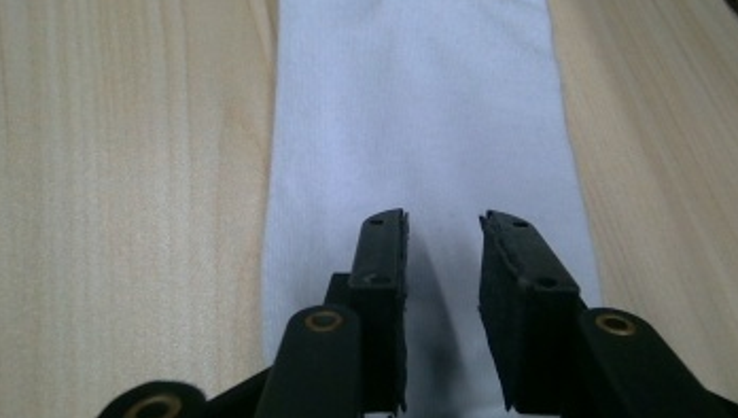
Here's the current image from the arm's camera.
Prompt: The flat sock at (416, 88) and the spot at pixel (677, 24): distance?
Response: 9.0 cm

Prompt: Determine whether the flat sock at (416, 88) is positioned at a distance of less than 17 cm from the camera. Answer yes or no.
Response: yes

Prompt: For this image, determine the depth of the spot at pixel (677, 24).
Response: 14.3 cm

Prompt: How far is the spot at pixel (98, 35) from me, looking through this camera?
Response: 13.6 cm

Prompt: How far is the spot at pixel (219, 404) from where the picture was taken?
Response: 6.3 cm

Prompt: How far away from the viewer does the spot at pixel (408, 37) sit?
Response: 13.9 cm

